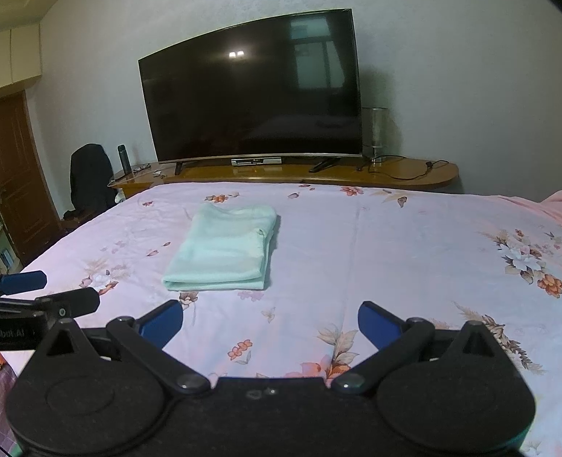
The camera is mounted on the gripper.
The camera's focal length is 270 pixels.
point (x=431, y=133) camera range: 47.4 in.
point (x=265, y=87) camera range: 44.9 in.
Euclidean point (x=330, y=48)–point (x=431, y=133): 26.5 in.
